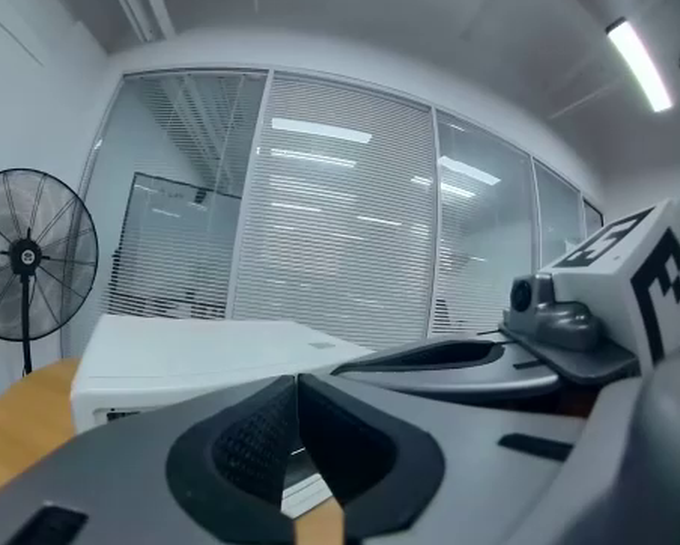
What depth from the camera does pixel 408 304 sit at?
4.149 feet

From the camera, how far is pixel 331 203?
1153 millimetres

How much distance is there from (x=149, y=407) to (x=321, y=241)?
104.3 centimetres

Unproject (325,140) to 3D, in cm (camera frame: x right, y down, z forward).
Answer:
(-5.8, -73.1, 114.5)

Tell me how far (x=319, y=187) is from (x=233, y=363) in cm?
105.4

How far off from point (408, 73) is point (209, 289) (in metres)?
1.95

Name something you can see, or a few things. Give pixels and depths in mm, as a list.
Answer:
- microwave (212, 362): 230 mm

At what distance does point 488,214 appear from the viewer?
56.72 inches

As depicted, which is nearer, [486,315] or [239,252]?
[239,252]

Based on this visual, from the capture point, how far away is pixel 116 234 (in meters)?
0.90

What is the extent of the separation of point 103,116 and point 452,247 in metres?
2.42

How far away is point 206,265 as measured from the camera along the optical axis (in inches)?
40.92

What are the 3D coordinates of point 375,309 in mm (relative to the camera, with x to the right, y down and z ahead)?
(189, 195, 1215)

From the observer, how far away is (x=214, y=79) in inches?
39.42

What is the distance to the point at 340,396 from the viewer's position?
86mm

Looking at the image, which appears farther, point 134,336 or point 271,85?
point 271,85

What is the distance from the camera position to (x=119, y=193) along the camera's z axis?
894 millimetres
